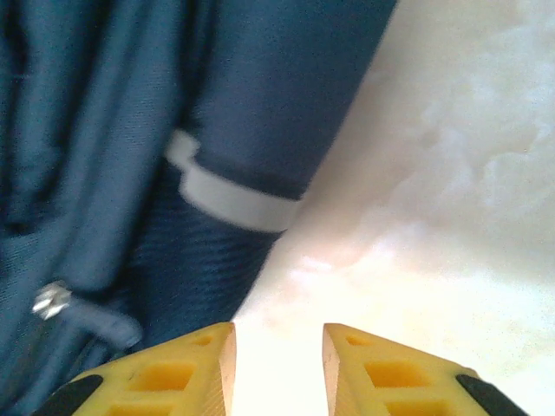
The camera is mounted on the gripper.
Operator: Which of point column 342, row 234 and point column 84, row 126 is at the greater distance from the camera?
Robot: point column 342, row 234
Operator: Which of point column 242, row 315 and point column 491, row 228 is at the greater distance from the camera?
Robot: point column 242, row 315
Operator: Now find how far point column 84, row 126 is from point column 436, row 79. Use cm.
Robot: 12.2
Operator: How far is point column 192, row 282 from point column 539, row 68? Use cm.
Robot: 13.4
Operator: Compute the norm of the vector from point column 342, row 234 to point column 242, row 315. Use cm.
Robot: 6.0
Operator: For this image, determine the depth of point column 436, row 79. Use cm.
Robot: 12.3
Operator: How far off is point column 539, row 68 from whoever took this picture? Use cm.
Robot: 11.2
